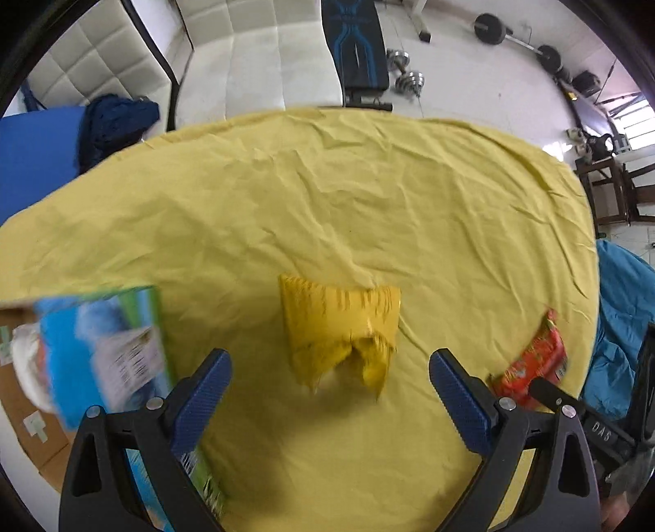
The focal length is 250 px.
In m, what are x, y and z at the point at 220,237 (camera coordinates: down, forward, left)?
(-0.028, 0.158, 0.074)

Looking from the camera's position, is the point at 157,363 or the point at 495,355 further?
the point at 495,355

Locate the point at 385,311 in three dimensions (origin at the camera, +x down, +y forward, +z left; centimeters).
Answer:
(2.1, 15.1, -3.5)

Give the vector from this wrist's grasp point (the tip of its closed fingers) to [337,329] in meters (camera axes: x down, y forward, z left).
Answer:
(-0.007, 0.003, -0.005)

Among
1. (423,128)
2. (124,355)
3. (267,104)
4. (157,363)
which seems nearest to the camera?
(124,355)

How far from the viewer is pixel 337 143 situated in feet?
0.546

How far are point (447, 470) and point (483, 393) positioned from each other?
221mm

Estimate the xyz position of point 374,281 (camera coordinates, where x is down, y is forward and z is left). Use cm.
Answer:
(0.3, 17.4, -3.2)

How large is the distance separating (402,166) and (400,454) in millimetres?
252

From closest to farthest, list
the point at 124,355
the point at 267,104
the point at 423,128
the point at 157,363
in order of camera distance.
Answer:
the point at 124,355 → the point at 157,363 → the point at 423,128 → the point at 267,104

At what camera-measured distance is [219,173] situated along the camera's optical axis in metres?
0.154

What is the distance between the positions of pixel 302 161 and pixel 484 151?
6.54 inches

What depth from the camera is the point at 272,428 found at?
0.584 feet

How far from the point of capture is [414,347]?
0.181m

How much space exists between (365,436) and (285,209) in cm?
19.4

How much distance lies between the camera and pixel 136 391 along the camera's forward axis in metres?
0.109

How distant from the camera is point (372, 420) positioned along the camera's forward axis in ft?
0.602

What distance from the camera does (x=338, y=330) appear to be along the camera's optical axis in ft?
0.436

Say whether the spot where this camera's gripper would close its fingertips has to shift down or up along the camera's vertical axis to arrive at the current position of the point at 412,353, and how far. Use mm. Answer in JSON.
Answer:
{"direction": "down", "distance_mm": 24}

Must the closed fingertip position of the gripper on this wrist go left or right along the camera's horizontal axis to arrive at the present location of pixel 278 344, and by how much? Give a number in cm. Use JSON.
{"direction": "left", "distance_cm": 3.6}

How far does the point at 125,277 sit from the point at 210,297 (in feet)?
0.260

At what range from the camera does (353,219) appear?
0.170 m

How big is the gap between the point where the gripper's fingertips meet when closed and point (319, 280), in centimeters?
5.2

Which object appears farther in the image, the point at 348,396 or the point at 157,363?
the point at 348,396

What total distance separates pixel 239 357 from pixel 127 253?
12.2cm

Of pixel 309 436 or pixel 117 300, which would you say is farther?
pixel 309 436

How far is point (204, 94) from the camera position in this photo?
441 mm
